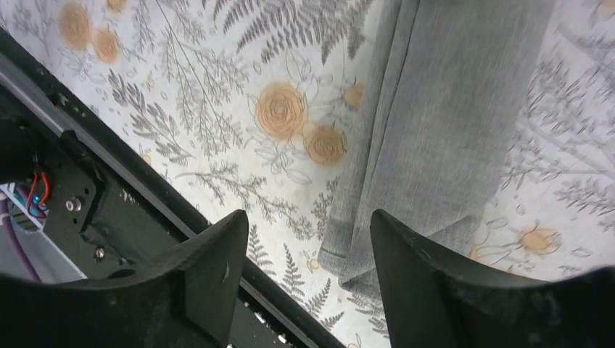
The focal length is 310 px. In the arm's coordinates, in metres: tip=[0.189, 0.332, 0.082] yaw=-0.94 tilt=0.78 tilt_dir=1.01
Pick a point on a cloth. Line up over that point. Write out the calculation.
Cloth: at (441, 105)
Going straight down, the gripper lands at: (345, 188)
Gap right in the image ≈ 0.058 m
Gap up in the image ≈ 0.053 m
Image right, in the arm's axes = (cos(yaw), sin(yaw)) = (cos(-0.94), sin(-0.94)) = (0.590, -0.808)
Image up, in the arm's axes = (-sin(yaw), cos(yaw)) = (0.808, 0.590)
Move = gap right × image right + gap up × image up = 0.058 × (0.590, -0.808) + 0.053 × (0.808, 0.590) = (0.077, -0.016) m
New position = tip + move = (0.189, 0.332) + (0.077, -0.016) = (0.266, 0.316) m
Length of the move = √(0.077² + (-0.016)²) = 0.079 m
Already lined up (within 0.02 m)? 0.079 ≥ 0.02, so no
